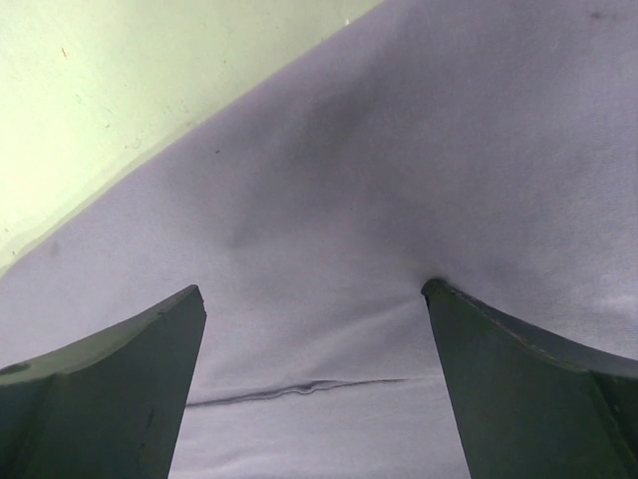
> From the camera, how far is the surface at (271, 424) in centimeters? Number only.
22.8
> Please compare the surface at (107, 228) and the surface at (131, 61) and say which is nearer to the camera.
surface at (131, 61)
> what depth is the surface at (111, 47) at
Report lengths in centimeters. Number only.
14.4
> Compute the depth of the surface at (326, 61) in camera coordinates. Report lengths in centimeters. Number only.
12.2
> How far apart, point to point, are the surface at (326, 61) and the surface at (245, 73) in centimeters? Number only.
2.9
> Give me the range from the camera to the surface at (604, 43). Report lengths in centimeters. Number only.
9.9
